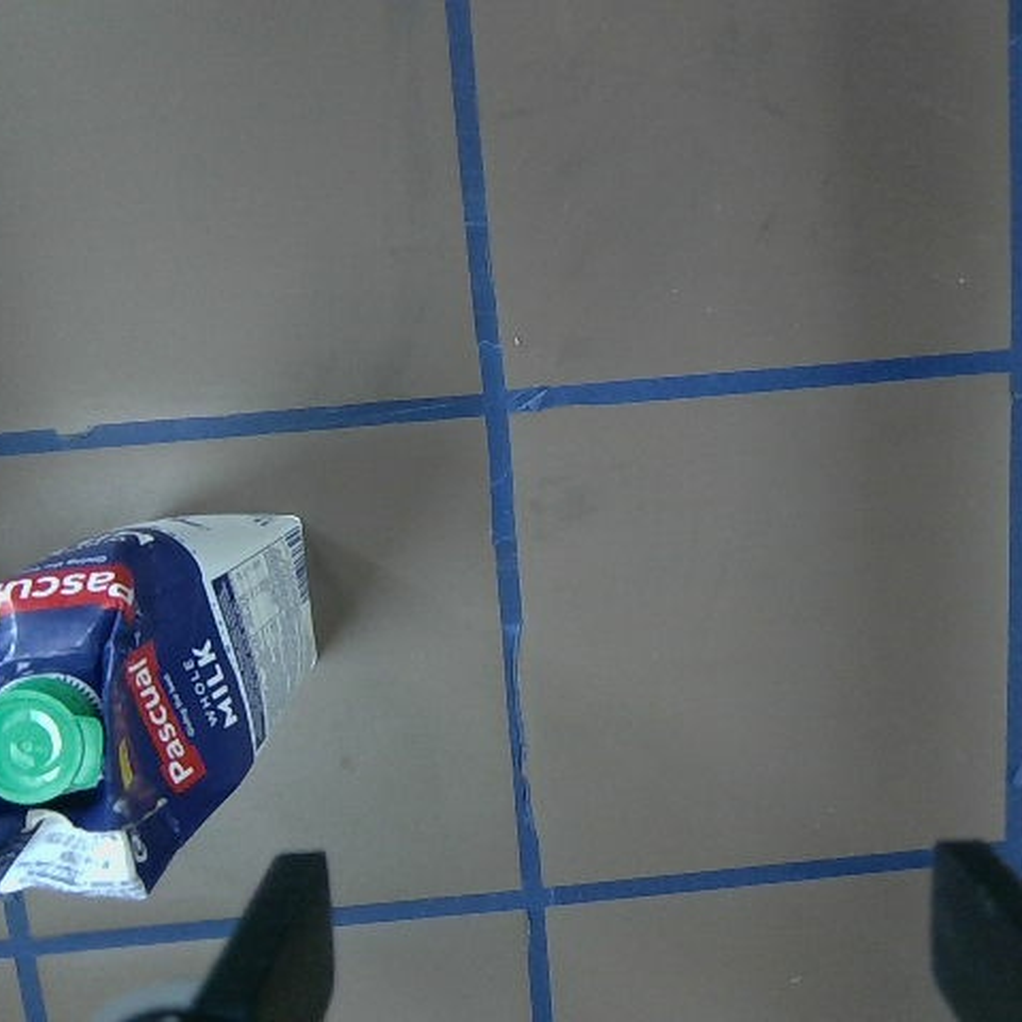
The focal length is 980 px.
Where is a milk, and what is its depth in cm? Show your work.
Location: (122, 716)
Opposite edges: (93, 537), (138, 898)
Apparent size = sqrt((138 - 93)^2 + (898 - 537)^2) = 364 px
Actual size: about 10.7 cm
Depth = focal length * actual size / apparent size = 980 * 10.7 / 364 = 28.8 cm
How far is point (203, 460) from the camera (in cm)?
43.1
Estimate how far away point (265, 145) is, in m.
0.409
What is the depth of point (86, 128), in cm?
40.4
